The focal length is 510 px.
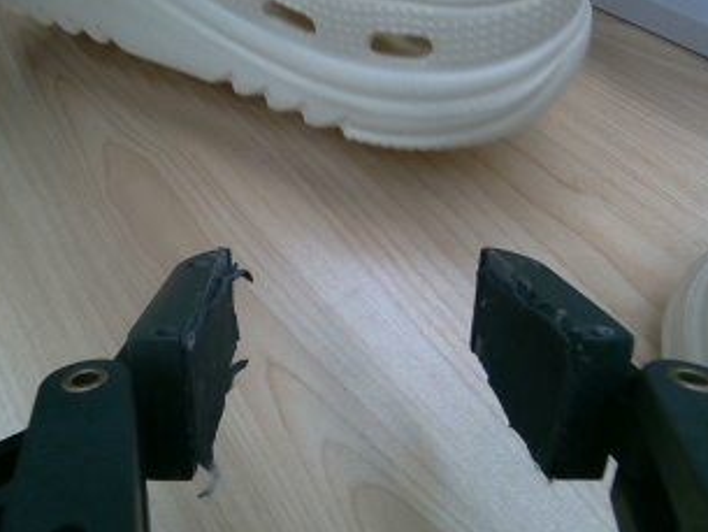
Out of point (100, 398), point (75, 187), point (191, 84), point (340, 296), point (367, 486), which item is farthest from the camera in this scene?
point (191, 84)

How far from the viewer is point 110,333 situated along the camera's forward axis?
171 millimetres

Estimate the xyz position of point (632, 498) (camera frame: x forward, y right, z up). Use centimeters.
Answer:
(7.0, 3.7, -3.1)

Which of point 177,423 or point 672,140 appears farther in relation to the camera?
point 672,140

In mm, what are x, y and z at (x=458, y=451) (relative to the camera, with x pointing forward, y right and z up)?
(150, 30, -54)

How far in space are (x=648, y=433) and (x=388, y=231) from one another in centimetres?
12.9

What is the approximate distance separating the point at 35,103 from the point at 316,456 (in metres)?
0.210

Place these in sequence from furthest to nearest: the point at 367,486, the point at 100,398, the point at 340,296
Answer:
the point at 340,296
the point at 367,486
the point at 100,398

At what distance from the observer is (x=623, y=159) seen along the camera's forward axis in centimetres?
20.0

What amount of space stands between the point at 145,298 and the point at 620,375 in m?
0.153

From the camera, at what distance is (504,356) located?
9.0 centimetres

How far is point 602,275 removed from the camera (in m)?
0.177

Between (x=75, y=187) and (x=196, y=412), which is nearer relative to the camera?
(x=196, y=412)

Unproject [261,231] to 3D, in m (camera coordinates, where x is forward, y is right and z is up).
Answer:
(0.189, -0.035, 0.013)

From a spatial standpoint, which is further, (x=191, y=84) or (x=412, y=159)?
(x=191, y=84)

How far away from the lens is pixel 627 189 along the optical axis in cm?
19.3

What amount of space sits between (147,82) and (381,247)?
143 millimetres

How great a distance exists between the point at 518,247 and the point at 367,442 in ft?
0.281

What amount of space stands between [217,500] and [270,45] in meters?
0.144

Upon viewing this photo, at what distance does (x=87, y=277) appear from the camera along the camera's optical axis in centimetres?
18.1

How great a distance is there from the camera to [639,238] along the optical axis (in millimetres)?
183

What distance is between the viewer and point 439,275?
0.585ft

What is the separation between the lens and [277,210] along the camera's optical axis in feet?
0.634
